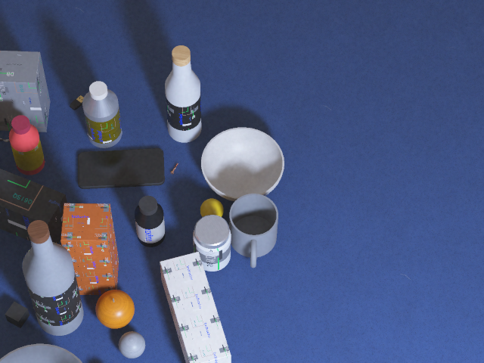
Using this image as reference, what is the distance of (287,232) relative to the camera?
2.235 m

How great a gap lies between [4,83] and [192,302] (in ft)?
1.607

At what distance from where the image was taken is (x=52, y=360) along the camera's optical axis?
6.796 feet

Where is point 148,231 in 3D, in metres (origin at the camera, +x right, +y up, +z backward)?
(-0.154, -0.082, -2.166)

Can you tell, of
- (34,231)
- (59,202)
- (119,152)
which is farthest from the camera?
(119,152)

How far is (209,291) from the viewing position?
6.894 feet

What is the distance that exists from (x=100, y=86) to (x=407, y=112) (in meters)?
0.557

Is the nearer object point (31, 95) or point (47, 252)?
point (47, 252)

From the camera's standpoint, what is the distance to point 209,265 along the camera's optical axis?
7.127ft

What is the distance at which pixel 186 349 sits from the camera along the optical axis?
6.730ft

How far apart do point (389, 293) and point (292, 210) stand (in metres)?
0.221

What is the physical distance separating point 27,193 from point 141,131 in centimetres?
26.7

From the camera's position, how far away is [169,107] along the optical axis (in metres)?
2.244

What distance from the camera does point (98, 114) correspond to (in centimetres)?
222.5

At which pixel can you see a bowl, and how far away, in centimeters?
[242, 163], 229.7 centimeters

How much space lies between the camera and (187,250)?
2.216m

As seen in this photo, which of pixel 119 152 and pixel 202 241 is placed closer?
pixel 202 241

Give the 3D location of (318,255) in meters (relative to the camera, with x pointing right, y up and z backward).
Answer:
(0.128, -0.124, -2.215)

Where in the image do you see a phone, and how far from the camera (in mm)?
(121, 169), 2283 mm
